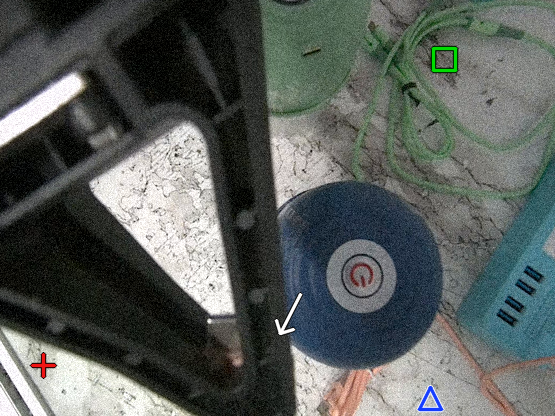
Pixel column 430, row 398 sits 10.5 in from the camera.
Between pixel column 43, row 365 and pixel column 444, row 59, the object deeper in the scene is pixel column 444, row 59.
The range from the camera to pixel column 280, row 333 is 2.6 in.
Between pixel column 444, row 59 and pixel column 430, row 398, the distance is 9.3 in.
